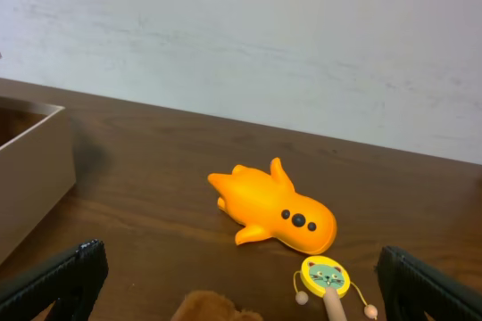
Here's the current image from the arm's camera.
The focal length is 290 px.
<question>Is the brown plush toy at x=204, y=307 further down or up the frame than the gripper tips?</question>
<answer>down</answer>
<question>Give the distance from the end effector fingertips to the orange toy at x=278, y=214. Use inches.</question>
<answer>8.4 in</answer>
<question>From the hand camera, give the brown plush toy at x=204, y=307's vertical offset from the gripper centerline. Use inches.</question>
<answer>down: 4.0 in</answer>
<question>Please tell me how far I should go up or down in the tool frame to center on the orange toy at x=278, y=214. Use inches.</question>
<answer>down: 4.2 in</answer>
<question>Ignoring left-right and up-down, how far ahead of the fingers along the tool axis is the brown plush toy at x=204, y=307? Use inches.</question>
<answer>2.5 in</answer>
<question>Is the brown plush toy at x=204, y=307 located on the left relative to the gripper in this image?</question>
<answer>yes</answer>
